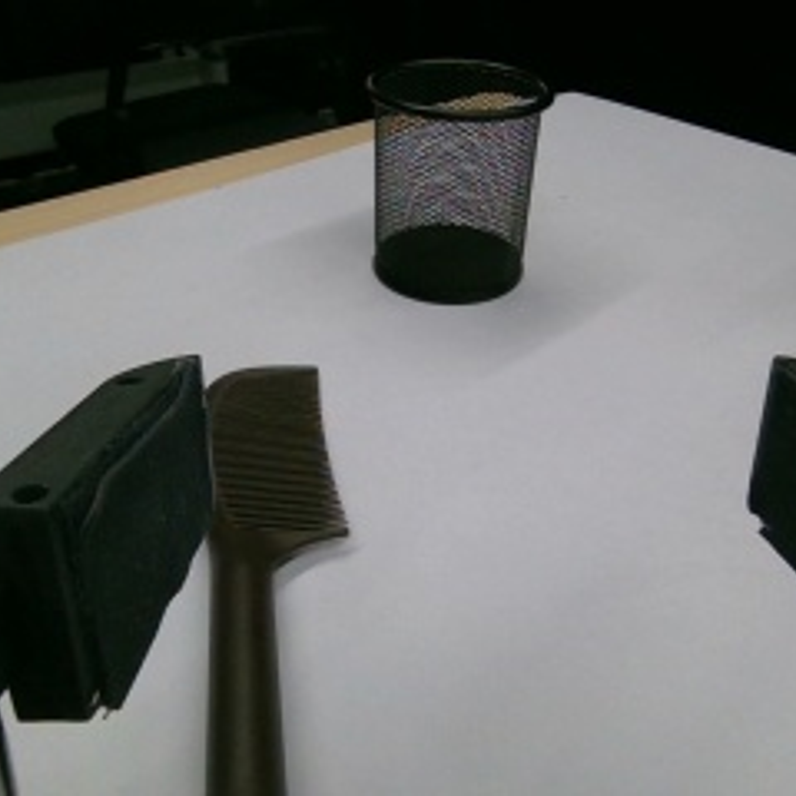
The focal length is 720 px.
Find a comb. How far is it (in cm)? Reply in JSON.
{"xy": [263, 499], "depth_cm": 25.3}
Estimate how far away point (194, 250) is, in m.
0.409
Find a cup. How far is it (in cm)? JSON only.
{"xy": [456, 180], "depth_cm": 33.3}
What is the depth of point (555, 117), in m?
0.633
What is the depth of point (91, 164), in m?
1.144
